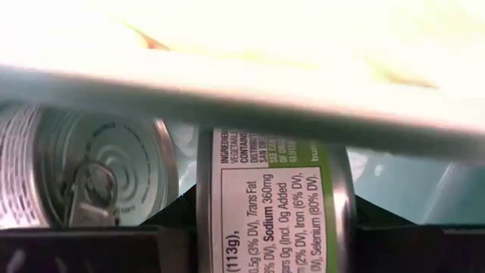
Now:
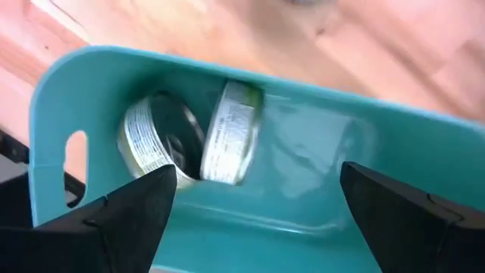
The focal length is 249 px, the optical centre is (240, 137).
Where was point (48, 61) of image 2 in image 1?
out of view
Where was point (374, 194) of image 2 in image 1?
on the gripper
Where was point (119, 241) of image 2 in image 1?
on the gripper
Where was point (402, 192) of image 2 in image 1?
on the gripper
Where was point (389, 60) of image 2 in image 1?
out of view
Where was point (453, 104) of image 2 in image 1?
out of view
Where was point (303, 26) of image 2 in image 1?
out of view
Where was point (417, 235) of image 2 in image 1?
on the gripper
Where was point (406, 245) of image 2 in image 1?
on the gripper
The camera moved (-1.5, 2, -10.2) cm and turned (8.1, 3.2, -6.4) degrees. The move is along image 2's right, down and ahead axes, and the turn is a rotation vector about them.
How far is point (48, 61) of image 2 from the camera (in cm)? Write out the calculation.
Same point in image 1: out of view, so can't triangulate
Depth: about 24.3 cm
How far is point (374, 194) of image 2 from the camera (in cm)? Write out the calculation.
Same point in image 1: it moves with the camera, so can't triangulate
Depth: about 8.4 cm
